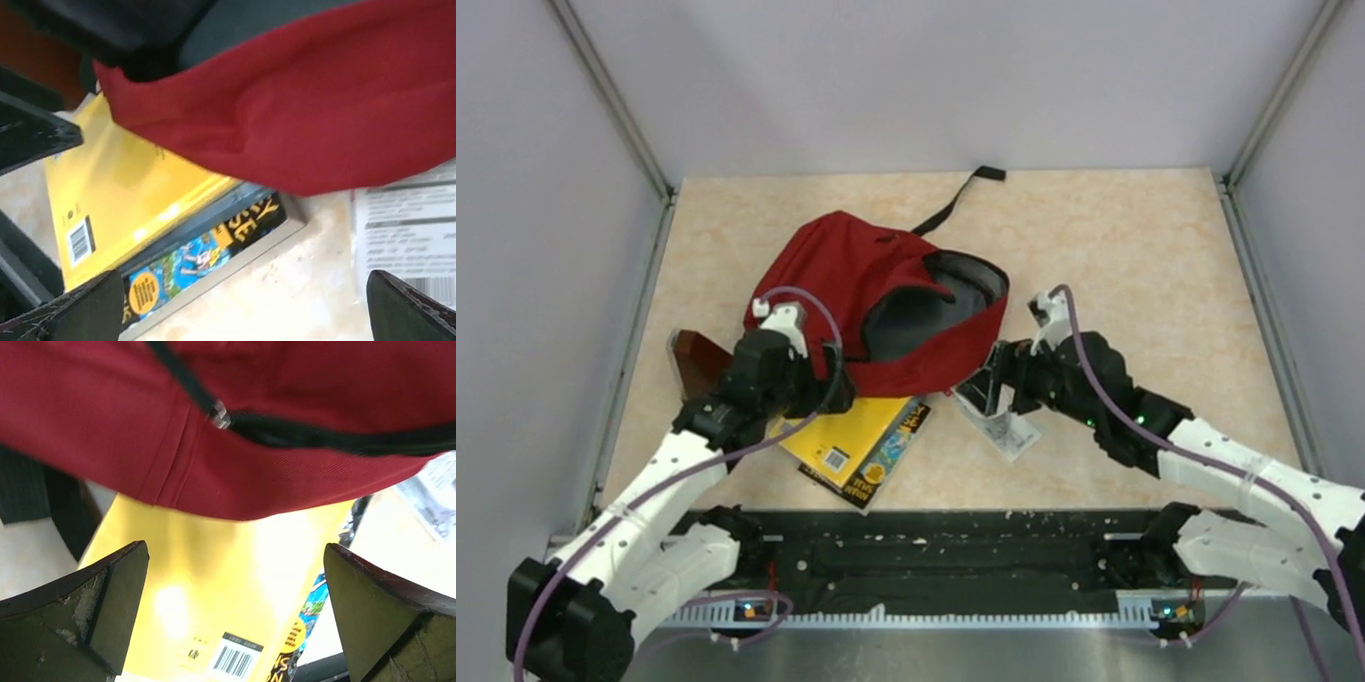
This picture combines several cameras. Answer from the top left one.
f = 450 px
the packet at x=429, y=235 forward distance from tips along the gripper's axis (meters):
0.067
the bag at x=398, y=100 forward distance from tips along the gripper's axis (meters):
0.104
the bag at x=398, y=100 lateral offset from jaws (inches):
right 2.9
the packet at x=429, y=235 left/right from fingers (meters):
right 0.097
